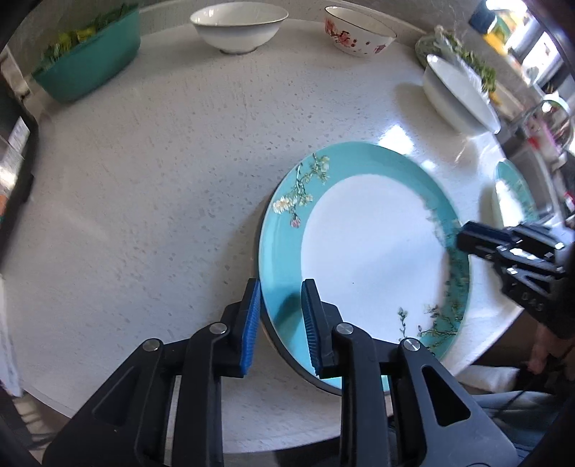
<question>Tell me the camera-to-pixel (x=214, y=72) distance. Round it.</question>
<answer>8 inches</answer>
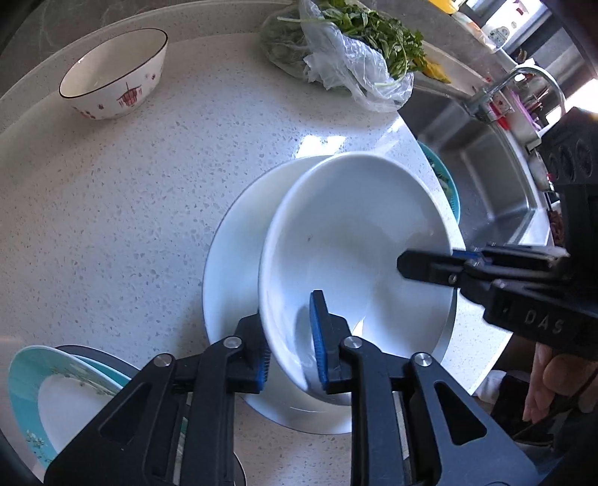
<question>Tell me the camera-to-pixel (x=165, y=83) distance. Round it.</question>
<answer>5 inches</answer>
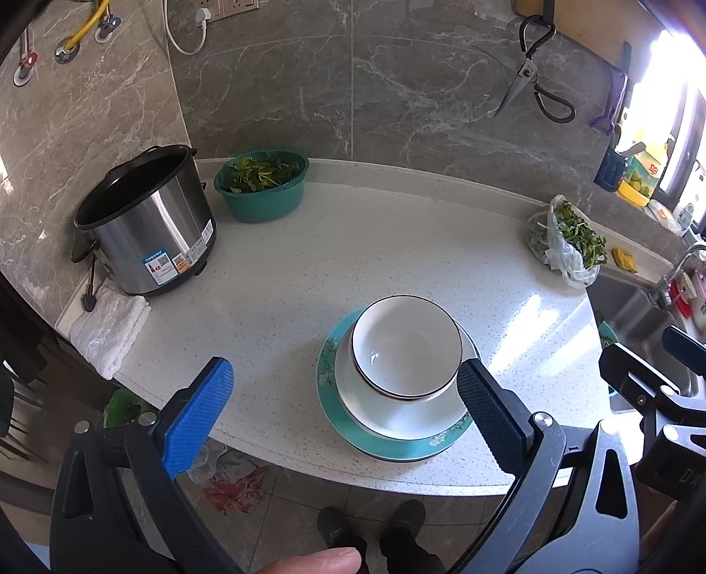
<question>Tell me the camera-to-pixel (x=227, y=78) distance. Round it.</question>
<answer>18 inches</answer>
